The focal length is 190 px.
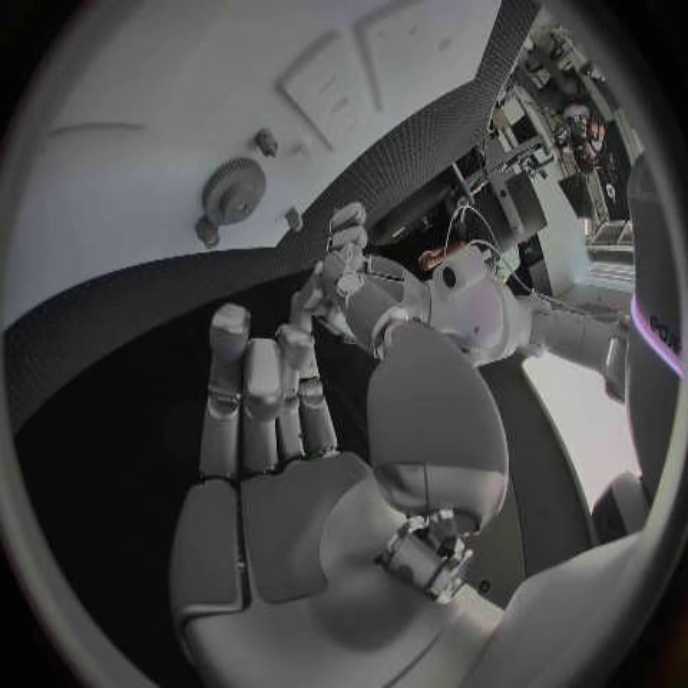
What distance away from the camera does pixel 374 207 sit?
0.473 m

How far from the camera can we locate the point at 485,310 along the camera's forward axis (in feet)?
0.657

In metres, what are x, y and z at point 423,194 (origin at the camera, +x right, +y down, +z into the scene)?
(0.577, -0.818, 1.097)

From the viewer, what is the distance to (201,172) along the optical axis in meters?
0.103

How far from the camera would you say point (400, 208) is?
1.159m

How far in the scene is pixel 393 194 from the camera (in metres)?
0.461

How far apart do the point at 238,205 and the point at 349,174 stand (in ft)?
0.634

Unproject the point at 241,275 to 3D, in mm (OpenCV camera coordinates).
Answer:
(-178, -100, 320)

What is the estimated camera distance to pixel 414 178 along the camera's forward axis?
17.00 inches

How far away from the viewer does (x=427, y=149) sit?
0.302 meters

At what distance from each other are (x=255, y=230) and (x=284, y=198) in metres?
0.052

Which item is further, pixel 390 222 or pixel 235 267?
pixel 390 222

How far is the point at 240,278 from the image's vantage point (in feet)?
1.071

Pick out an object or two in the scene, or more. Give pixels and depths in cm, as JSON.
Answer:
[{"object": "toothed gear", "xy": [235, 188], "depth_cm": 12.7}]

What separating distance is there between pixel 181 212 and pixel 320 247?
0.411 metres

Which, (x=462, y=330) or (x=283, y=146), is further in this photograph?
(x=462, y=330)

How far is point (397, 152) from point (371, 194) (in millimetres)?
120

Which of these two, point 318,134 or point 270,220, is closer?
point 318,134
